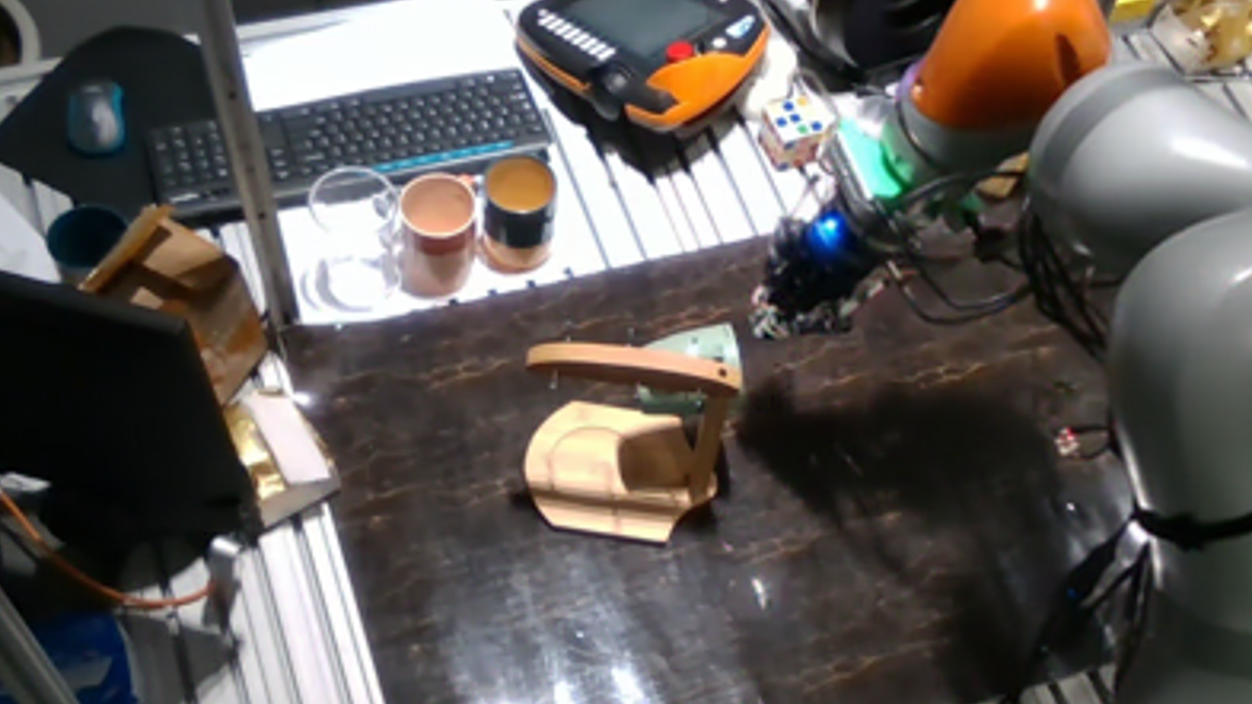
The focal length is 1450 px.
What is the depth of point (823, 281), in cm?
132.8
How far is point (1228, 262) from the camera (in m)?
0.807
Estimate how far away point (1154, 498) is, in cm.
88.3
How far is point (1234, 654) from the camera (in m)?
0.896
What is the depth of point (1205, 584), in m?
0.889
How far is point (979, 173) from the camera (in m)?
1.190
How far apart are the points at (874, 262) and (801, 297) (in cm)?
8.2
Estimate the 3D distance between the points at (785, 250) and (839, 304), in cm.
8.9
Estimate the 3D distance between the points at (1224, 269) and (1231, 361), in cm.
5.2
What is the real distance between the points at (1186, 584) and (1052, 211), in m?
0.279
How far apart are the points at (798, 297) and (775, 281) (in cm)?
4.1
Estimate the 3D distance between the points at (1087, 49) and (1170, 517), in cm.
42.0
